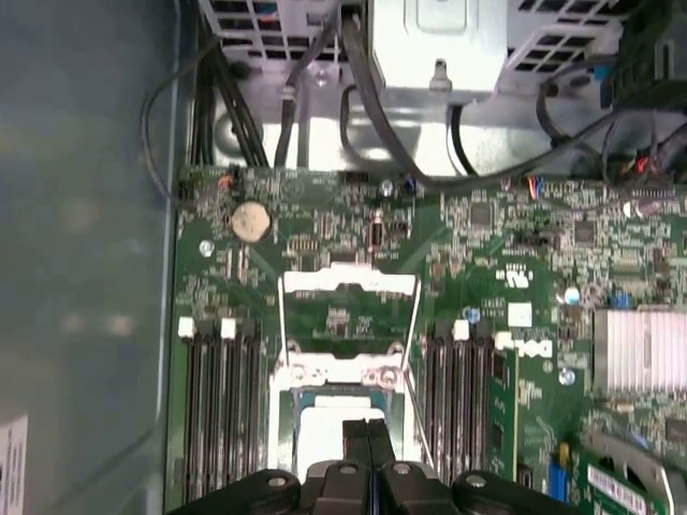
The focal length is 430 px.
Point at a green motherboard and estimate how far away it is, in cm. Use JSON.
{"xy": [483, 319], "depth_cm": 22.3}
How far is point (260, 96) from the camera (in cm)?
24.7
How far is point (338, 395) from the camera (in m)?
0.219
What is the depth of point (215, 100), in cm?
24.4
